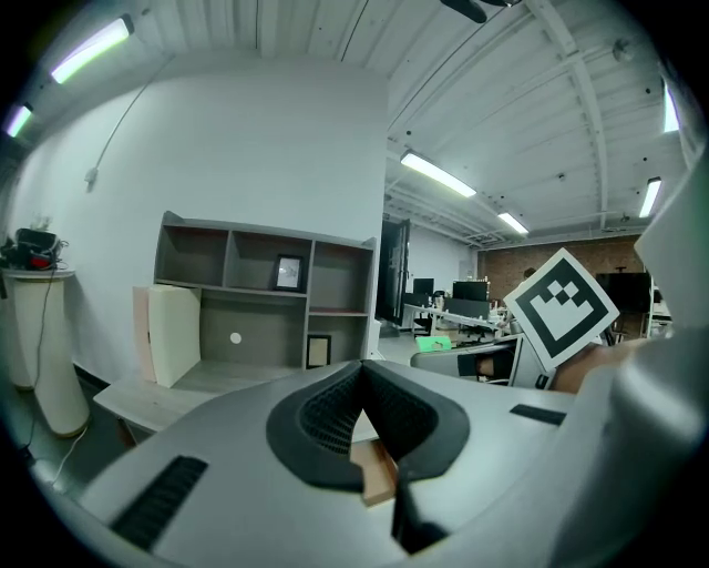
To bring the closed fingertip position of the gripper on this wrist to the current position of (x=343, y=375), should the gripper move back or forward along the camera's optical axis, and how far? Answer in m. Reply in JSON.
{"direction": "back", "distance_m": 0.022}

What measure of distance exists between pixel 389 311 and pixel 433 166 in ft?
9.98

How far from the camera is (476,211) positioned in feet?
10.04

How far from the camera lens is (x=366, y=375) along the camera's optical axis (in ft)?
0.32

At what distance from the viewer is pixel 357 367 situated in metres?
0.10

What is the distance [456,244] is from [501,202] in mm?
1849

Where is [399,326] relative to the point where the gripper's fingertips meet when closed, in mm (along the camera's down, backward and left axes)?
(961, -3493, -930)

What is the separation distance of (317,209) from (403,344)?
310.0cm

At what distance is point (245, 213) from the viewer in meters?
0.61

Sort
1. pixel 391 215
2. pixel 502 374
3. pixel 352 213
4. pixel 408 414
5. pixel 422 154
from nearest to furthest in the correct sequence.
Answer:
pixel 408 414 → pixel 502 374 → pixel 352 213 → pixel 422 154 → pixel 391 215

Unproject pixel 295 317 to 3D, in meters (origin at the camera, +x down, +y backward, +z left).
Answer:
(0.162, -0.707, 0.275)

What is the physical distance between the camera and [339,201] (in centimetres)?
76.2

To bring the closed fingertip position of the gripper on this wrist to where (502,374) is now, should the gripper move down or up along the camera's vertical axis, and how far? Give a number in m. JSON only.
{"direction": "down", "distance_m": 0.024}

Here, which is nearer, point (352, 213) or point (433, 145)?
point (352, 213)

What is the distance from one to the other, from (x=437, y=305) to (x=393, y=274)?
1.26 m

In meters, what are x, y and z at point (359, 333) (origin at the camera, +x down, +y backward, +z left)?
(0.244, -0.764, -0.010)

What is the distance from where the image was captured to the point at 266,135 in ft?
2.00

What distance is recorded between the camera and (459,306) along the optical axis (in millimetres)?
2398

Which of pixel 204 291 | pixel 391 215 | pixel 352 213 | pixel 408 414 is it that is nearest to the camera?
pixel 408 414

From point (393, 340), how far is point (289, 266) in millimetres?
3148

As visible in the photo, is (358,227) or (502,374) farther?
(358,227)

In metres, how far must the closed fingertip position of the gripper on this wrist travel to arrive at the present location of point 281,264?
0.66

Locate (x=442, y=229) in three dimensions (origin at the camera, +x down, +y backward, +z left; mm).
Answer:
(-1346, -3938, -2193)

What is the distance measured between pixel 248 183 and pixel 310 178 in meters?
0.28

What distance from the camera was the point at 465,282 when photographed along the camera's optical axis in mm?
2379

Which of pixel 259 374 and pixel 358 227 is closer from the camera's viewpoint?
pixel 259 374

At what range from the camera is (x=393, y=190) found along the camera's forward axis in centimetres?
261.3
